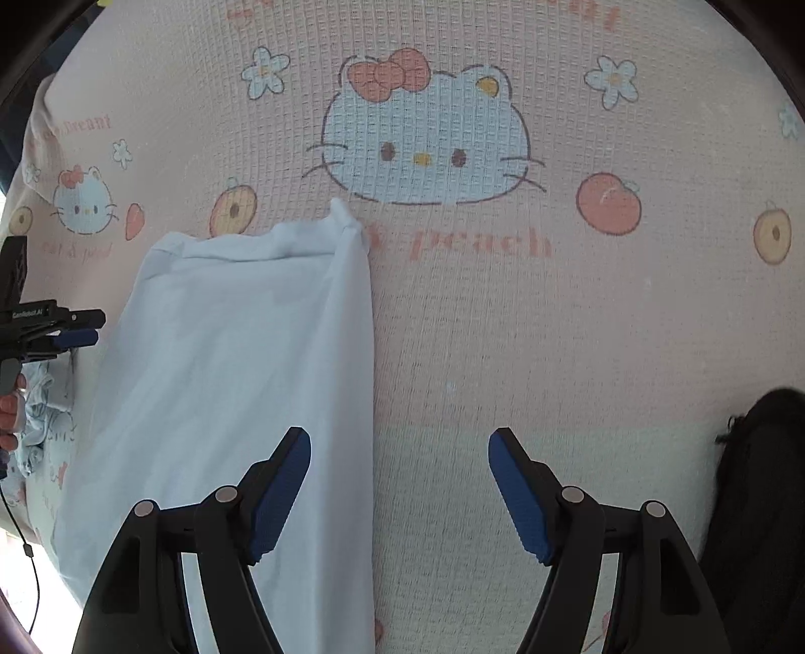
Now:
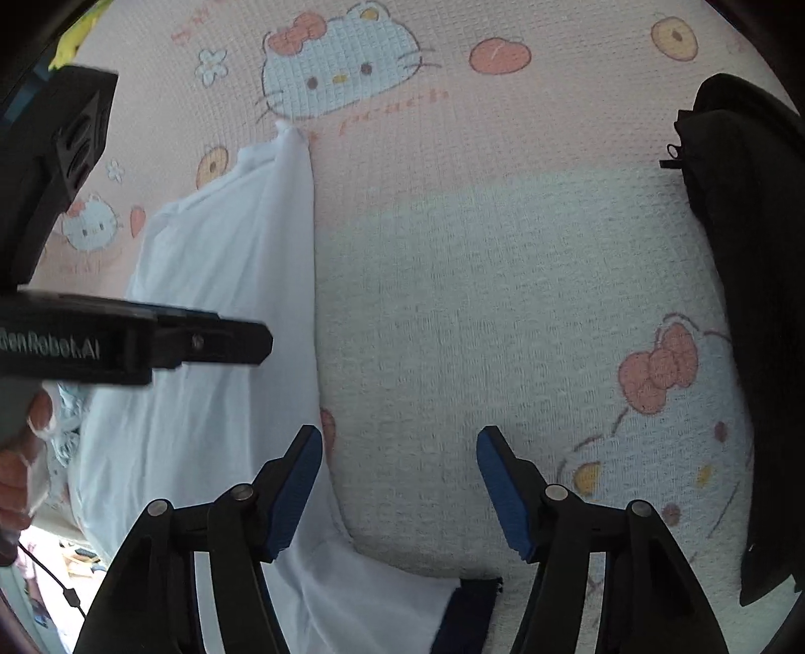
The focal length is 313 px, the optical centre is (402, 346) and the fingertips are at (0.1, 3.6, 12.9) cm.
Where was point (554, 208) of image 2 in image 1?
[619, 476]
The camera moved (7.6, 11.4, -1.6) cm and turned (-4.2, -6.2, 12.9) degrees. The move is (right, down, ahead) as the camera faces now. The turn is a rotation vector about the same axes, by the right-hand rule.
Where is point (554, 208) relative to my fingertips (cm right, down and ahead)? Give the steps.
Match in image 1: (619, 476)
Lens distortion: too large to triangulate
Depth: about 15.7 cm
Right of the camera: about 9.1 cm
Down from the camera: about -8.3 cm
Offset = (right, down, depth) - fingertips = (9.1, -8.3, 15.7) - (0.1, 3.6, 12.9) = (9.0, -11.9, 2.8) cm
Between the fingers? no
